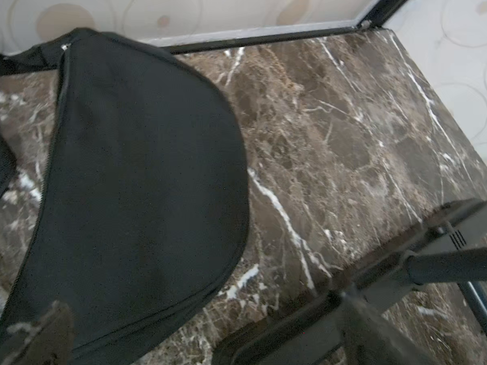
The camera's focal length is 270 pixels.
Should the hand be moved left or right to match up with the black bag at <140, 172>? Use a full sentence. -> To reach the black bag at <140, 172>, the hand has to go left.
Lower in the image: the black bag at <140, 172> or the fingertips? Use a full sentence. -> The fingertips are lower in the image.
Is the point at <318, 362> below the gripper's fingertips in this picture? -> Yes.
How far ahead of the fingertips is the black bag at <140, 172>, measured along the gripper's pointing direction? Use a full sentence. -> Along the tool axis, the black bag at <140, 172> sits beyond the tool tip by 12.6 centimetres.
